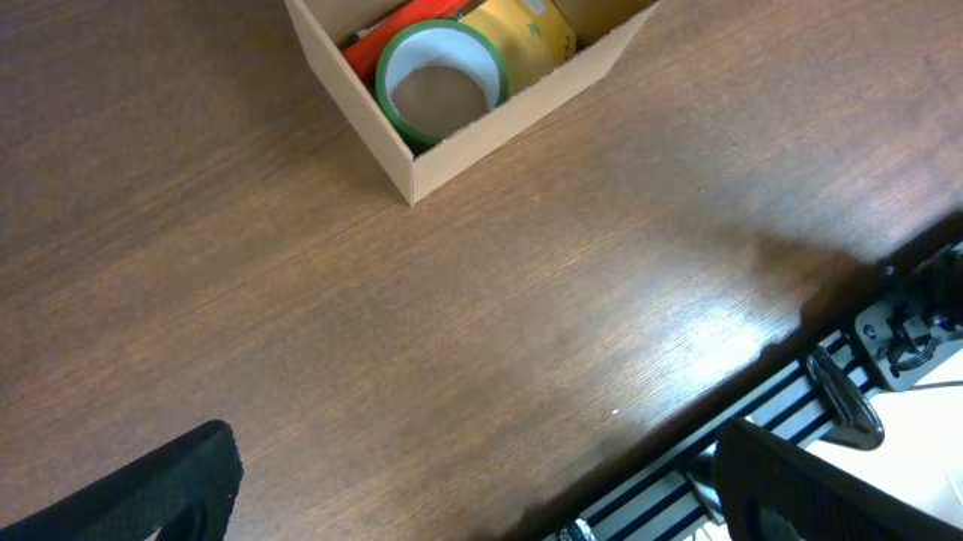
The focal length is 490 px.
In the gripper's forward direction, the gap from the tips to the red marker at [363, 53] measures 304 mm.
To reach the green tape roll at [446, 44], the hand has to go left.
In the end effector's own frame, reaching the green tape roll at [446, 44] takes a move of 27 mm left, 65 mm up and 315 mm forward.
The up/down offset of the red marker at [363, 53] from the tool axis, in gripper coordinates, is 60 mm up.
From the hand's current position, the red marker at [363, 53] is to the left.
